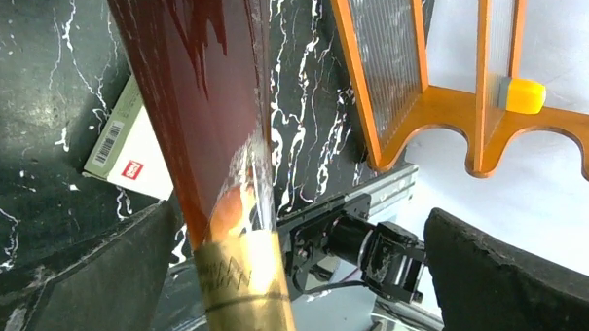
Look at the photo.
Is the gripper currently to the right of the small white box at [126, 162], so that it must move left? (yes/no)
yes

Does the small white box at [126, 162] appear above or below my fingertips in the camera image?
above

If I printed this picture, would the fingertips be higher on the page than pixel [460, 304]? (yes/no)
yes

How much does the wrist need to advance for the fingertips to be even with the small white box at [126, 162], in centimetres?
9.2 cm

